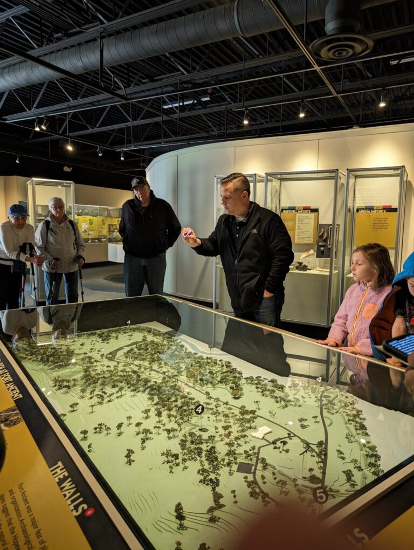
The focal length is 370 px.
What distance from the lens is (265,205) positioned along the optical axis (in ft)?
18.8

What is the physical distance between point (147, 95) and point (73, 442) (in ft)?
23.3

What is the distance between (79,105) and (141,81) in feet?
5.90

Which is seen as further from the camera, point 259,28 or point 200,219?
point 200,219

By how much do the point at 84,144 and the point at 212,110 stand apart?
6538 mm

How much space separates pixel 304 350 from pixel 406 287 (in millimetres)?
564

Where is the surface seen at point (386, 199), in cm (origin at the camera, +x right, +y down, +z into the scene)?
(254, -106, 525)

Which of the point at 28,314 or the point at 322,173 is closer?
the point at 28,314

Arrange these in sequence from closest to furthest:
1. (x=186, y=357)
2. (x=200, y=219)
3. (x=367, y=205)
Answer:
(x=186, y=357) → (x=367, y=205) → (x=200, y=219)

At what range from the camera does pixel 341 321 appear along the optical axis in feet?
8.07

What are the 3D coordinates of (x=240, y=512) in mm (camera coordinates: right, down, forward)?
(75, 538, 840)

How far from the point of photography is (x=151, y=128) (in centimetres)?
1234

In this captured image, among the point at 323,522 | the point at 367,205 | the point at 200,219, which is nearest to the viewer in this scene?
the point at 323,522

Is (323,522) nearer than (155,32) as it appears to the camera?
Yes

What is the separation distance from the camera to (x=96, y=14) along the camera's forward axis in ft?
15.5

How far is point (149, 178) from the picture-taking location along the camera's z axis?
899cm

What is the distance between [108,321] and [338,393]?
1.55 m

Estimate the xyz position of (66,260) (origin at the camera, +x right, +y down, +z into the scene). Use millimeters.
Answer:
(-1893, -199, 4980)

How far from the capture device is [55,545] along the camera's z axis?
695 millimetres

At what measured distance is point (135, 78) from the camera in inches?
274

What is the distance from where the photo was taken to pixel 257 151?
6.39 metres

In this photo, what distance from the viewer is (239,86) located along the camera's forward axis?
8.21 metres

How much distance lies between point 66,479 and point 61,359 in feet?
3.22
